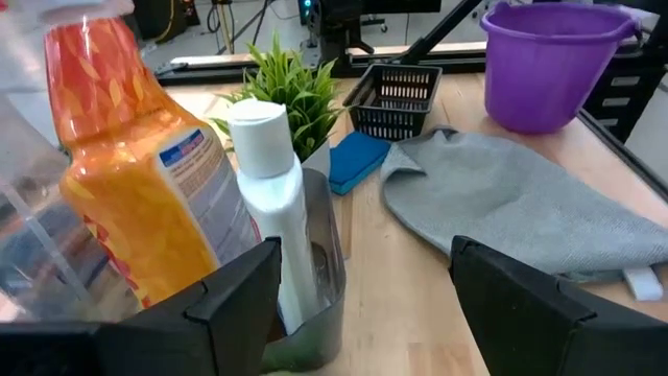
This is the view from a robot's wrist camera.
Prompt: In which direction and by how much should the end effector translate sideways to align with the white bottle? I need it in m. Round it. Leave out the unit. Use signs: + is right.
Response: -0.04

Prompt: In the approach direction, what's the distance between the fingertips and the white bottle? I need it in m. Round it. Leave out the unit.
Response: 0.05

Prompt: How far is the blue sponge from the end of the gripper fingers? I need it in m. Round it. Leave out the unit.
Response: 0.32

